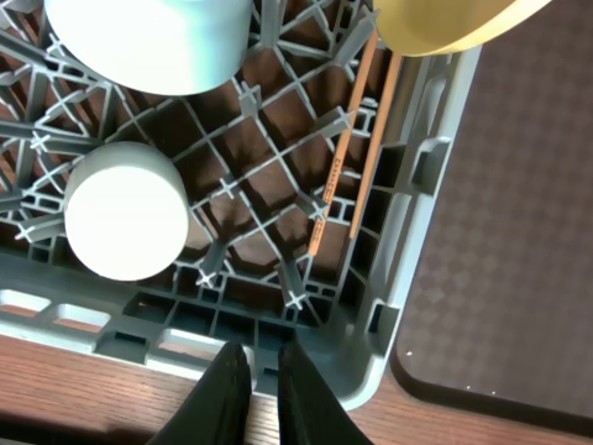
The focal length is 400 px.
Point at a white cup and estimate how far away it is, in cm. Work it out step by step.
Pixel: (125, 211)
Edges: (126, 142), (126, 281)
Apparent size = 281 − 142 = 139 px
Actual size ≈ 7.1 cm
Depth = focal length × actual size / apparent size = 400 × 7.1 / 139 = 20.4 cm
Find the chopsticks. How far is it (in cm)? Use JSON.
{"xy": [378, 137], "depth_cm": 29.0}
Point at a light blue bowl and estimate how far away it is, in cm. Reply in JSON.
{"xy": [155, 45], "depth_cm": 19.9}
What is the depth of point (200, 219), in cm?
30.9
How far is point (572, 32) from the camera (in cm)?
29.7
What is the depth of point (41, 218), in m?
0.247
